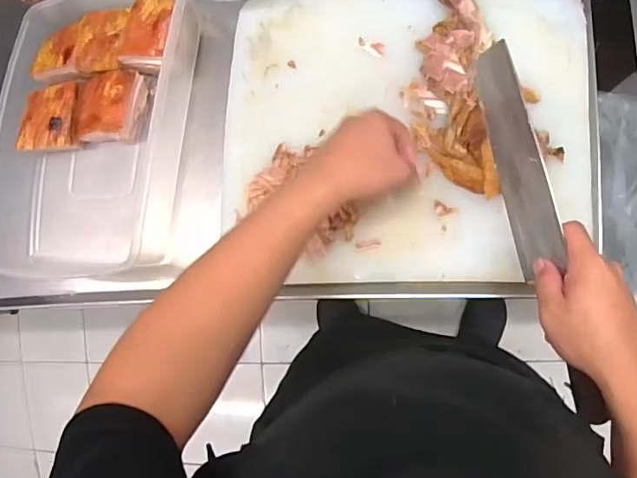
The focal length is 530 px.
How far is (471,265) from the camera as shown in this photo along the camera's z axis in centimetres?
51.1

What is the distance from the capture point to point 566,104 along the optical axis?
511mm

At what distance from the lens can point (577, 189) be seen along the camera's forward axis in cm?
50.2

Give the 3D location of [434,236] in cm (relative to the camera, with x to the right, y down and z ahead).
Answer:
(11.6, -0.3, 52.9)

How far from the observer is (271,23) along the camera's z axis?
0.585 metres

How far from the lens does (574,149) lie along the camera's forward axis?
1.659ft

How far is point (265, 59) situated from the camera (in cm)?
57.8

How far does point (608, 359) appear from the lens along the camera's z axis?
1.062 feet

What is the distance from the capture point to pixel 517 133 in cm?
40.2

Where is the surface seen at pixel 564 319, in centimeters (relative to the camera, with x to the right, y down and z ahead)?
(17.4, 5.4, 34.5)

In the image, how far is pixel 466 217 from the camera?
522 mm
